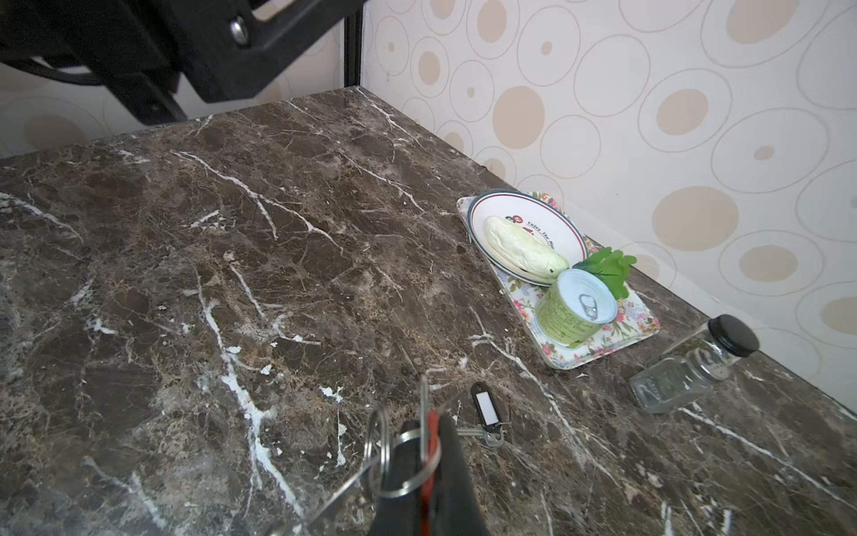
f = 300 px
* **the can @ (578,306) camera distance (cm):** 35
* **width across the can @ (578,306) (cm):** 9
